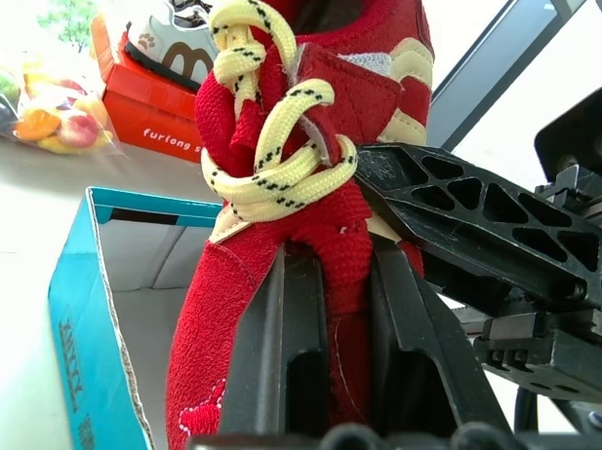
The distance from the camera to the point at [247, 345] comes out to 63mm.
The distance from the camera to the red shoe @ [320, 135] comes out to 76mm.
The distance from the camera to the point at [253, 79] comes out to 88mm.
